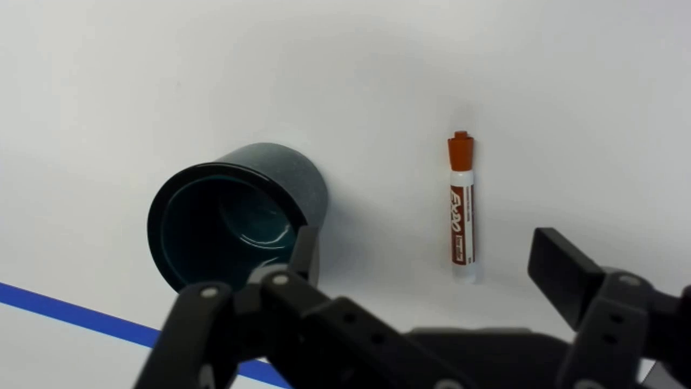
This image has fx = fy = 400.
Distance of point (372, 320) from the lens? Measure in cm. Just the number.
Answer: 9.1
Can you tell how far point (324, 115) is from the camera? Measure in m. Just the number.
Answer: 0.304
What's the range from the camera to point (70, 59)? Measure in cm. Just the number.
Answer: 31.1
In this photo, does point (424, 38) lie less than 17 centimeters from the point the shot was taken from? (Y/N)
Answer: N
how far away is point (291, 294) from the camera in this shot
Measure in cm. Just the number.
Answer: 10.8
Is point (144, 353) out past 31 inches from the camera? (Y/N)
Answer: N
